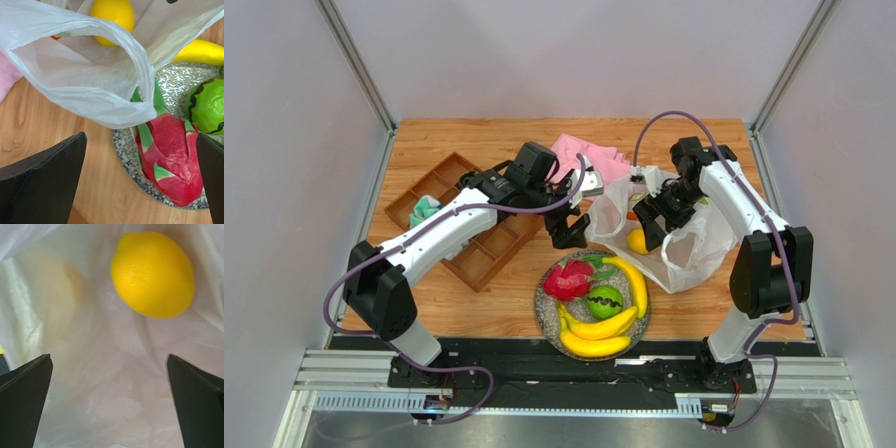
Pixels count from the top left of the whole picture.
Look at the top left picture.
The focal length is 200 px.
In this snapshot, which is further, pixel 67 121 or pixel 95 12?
pixel 67 121

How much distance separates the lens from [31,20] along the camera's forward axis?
19.7cm

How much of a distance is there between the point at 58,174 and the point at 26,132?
0.26 meters

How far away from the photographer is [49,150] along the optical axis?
113 mm

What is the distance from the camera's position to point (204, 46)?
11.61 inches

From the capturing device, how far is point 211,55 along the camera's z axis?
0.969ft

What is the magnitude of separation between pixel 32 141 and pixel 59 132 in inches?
1.74

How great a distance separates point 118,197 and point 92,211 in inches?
1.82

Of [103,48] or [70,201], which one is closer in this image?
[70,201]

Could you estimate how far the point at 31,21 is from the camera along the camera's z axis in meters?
0.20

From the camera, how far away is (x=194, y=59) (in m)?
0.31

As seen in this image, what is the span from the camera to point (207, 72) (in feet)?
1.06

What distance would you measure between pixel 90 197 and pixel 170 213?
13.4 centimetres

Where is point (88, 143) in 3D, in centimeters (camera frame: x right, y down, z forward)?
(-3.6, 5.1, 33.7)

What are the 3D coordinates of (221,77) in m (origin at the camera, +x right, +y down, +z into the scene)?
(0.185, -0.059, 0.318)

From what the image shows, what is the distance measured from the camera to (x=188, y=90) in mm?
325

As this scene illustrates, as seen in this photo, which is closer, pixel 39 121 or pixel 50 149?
pixel 50 149
